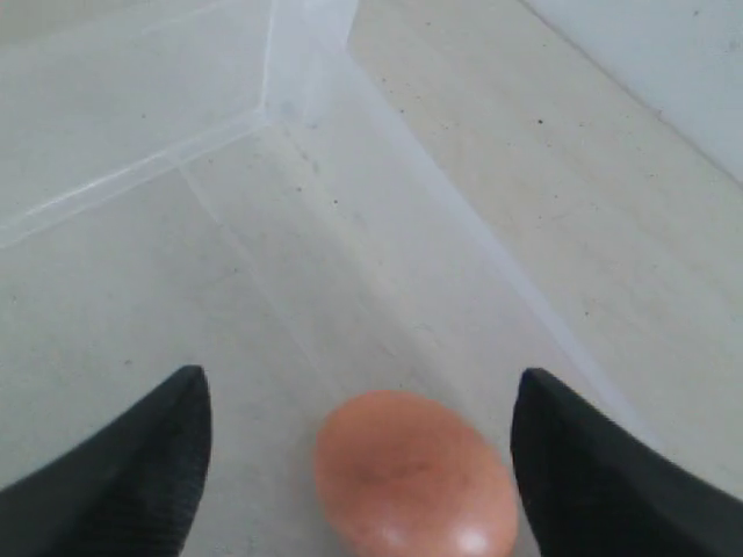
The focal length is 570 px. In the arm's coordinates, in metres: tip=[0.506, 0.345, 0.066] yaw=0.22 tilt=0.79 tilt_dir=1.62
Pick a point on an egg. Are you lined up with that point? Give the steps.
Egg: pixel (415, 474)
Spot straight below the gripper: (347, 423)
Gap right in the image: about 0.016 m
Gap up in the image: about -0.012 m
Image right, in the arm's axes = (cos(yaw), sin(yaw)) = (cos(0.22), sin(0.22)) = (0.976, 0.218)
Image up, in the arm's axes = (-sin(yaw), cos(yaw)) = (-0.218, 0.976)
Move = gap right * image right + gap up * image up = 0.016 * (0.976, 0.218) + (-0.012) * (-0.218, 0.976) = (0.018, -0.008) m
Target = tip + move = (0.506, 0.345) + (0.018, -0.008) = (0.524, 0.337) m
Distance to move = sqrt(0.018^2 + (-0.008)^2) = 0.01970 m
Lined up (within 0.02 m)? 0.01970 < 0.02, so yes
